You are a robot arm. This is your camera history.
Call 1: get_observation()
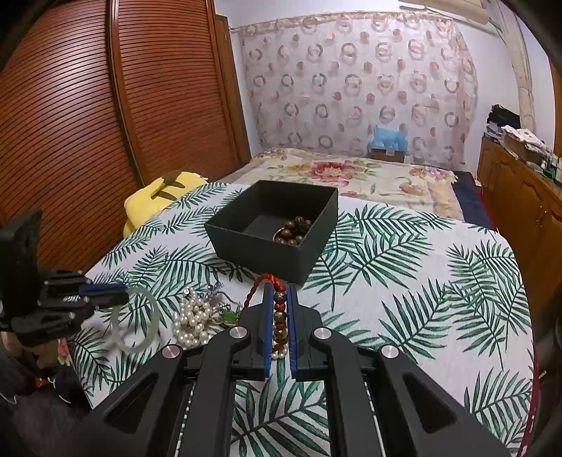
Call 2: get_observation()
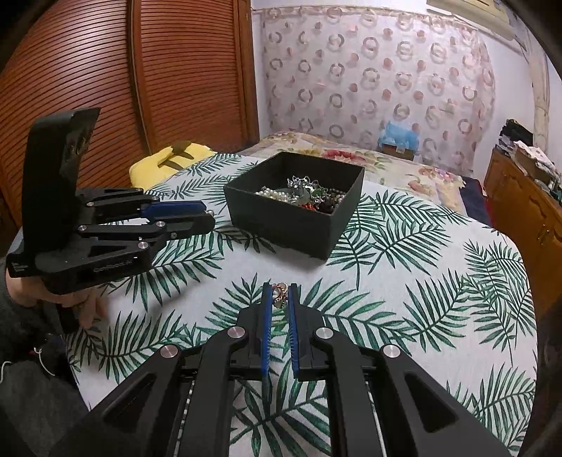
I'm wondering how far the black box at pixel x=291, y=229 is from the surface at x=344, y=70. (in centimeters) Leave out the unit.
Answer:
208.8
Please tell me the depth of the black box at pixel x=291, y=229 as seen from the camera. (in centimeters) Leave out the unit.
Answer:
21.4
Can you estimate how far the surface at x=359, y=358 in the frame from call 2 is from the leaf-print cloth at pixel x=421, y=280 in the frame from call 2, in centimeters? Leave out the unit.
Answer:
16.8
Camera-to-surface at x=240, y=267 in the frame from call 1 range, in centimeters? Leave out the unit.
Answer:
27.0
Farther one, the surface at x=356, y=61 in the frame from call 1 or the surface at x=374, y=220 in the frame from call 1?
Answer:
surface at x=356, y=61 in the frame from call 1
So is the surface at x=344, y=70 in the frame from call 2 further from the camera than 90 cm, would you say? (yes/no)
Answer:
Yes
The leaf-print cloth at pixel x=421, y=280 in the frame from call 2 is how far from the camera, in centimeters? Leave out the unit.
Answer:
18.5
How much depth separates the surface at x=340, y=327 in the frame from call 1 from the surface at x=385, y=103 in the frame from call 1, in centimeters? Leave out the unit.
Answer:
134.3
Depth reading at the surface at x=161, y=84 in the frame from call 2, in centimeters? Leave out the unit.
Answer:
68.1
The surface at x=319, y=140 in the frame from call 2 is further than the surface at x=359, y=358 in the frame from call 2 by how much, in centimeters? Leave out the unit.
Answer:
131.4
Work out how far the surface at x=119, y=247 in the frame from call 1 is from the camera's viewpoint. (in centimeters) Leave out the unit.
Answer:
35.8
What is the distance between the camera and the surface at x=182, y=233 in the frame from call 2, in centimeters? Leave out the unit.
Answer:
15.3
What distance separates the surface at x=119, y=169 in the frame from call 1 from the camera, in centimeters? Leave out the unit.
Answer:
73.1
